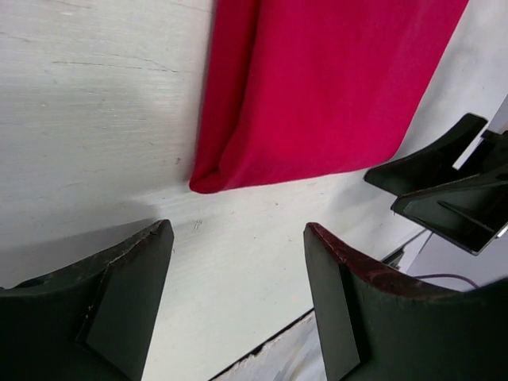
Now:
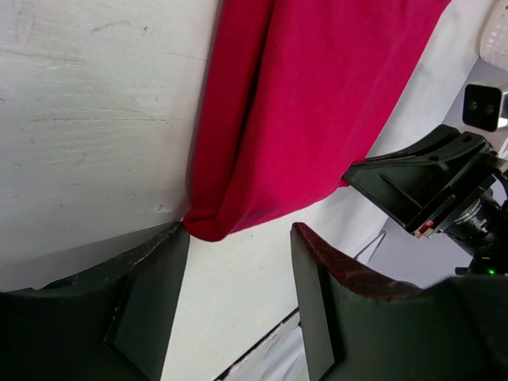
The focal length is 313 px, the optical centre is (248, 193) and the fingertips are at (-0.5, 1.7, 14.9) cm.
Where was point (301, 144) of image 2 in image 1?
[312, 100]
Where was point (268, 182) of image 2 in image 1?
[270, 135]
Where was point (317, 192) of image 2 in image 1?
[336, 156]
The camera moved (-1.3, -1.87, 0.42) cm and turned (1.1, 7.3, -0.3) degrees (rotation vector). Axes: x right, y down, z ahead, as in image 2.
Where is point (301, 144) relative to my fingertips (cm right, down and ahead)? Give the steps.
In image 1: (312, 100)
Lens distortion: small
With the camera's turn undone = (312, 100) rotated by (-1.1, -7.3, 0.3) degrees = (272, 108)
Parallax in y = 108 - 144 = -36 px
Pixels from centre = 108 - 193 = -85 px
Depth = (focal length · move down - pixels from centre · move ahead) / parallax = (313 · (-1.87) - (-85) · 0.42) / (-36) = (-585.31 - (-35.7)) / (-36) = -549.61 / (-36) = 15.3 cm
Right of the camera = (x - centre x) · depth / focal length = (301 - 248) · 15.3 / 313 = 2.6 cm
Down from the camera = (y - centre y) · depth / focal length = (144 - 193) · 15.3 / 313 = -2.4 cm
From the fingertips = (right, down, depth) - fingertips = (2.6, -2.4, 15.3) - (-0.5, 1.7, 14.9) = (3.1, -4.1, 0.4) cm
Would the fingertips close on that exact spot? no
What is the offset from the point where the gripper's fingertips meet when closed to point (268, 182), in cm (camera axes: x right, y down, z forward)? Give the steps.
In image 1: (270, 135)
Lens distortion: small
With the camera's turn undone = (270, 135) rotated by (-1.1, -7.3, 0.3) degrees = (230, 141)
Parallax in y = 141 - 182 = -41 px
Pixels from centre = 141 - 193 = -52 px
Depth = (focal length · move down - pixels from centre · move ahead) / parallax = (313 · (-1.87) - (-52) · 0.42) / (-41) = (-585.31 - (-21.84)) / (-41) = -563.47 / (-41) = 13.7 cm
Right of the camera = (x - centre x) · depth / focal length = (268 - 248) · 13.7 / 313 = 0.9 cm
Down from the camera = (y - centre y) · depth / focal length = (182 - 193) · 13.7 / 313 = -0.5 cm
From the fingertips = (right, down, depth) - fingertips = (0.9, -0.5, 13.7) - (-0.5, 1.7, 14.9) = (1.4, -2.2, -1.2) cm
Would the fingertips close on that exact spot? no
